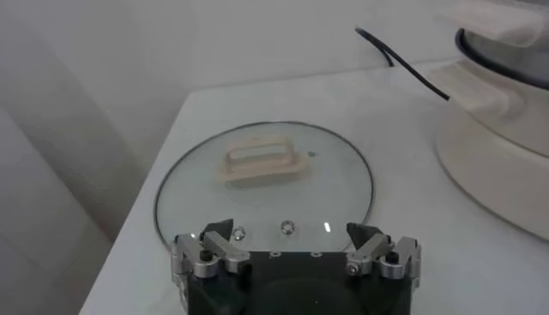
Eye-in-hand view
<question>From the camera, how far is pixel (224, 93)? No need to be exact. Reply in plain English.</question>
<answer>In camera coordinates, pixel (224, 93) has a depth of 60 centimeters.</answer>
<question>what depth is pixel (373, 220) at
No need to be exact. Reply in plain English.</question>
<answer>The estimated depth of pixel (373, 220) from the camera is 31 centimeters.</answer>
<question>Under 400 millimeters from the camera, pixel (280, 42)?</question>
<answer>No</answer>
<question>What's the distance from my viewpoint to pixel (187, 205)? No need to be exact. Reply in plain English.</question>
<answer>The range from the camera to pixel (187, 205) is 35 centimeters.</answer>
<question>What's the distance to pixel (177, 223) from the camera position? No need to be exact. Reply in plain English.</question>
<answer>Along the camera's viewing axis, pixel (177, 223) is 33 centimeters out.</answer>
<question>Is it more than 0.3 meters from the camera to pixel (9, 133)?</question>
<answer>Yes</answer>
